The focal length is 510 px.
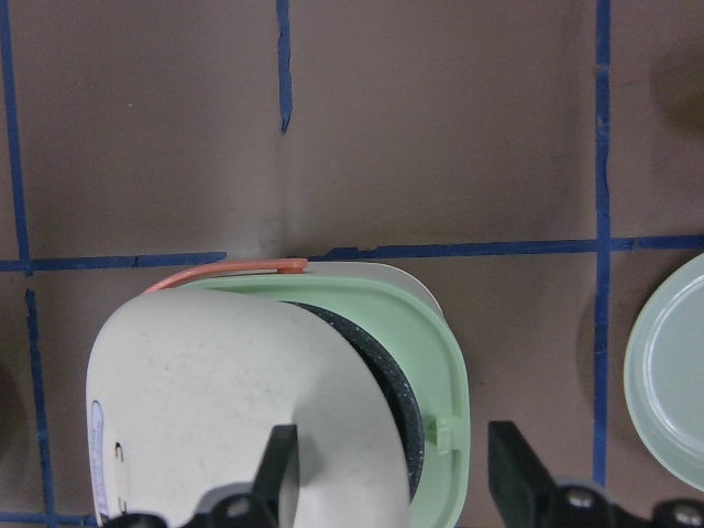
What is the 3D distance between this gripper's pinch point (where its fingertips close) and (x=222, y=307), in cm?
7.7

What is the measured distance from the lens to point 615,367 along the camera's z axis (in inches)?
15.67

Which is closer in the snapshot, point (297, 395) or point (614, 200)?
point (297, 395)

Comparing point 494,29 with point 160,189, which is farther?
point 160,189

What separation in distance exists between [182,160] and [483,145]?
0.246 meters

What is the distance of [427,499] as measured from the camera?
0.244 meters

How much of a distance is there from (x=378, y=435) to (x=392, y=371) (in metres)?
0.078

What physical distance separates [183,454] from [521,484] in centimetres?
11.2

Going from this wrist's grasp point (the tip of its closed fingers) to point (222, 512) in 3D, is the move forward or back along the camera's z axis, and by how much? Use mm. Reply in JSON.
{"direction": "back", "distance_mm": 53}

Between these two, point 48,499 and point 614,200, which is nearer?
point 614,200

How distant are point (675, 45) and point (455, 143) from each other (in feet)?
0.568

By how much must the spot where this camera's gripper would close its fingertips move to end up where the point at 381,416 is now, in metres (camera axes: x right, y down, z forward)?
(-0.004, -0.011, 0.001)

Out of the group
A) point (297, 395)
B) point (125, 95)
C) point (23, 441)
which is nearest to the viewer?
point (297, 395)

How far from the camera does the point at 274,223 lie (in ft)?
1.378

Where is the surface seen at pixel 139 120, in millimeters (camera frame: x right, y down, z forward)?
(-184, -117, 425)

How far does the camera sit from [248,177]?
0.419 metres

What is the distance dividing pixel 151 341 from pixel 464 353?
28.5cm

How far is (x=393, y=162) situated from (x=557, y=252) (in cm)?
14.6

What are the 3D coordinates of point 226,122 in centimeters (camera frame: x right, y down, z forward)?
(-10.9, -11.3, 41.7)

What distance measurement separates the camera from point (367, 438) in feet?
0.507

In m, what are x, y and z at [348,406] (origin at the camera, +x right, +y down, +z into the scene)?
(-0.003, 0.045, 0.158)

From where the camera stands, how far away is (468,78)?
15.41 inches

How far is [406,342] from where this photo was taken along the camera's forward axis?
0.238 metres

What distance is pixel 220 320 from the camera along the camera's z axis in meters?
0.177

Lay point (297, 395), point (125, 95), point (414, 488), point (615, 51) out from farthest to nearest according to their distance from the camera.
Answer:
point (125, 95) → point (615, 51) → point (414, 488) → point (297, 395)

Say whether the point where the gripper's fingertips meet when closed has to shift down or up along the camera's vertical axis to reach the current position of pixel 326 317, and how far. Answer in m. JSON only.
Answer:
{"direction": "up", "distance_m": 0.034}

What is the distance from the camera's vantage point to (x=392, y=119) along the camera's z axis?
401 millimetres
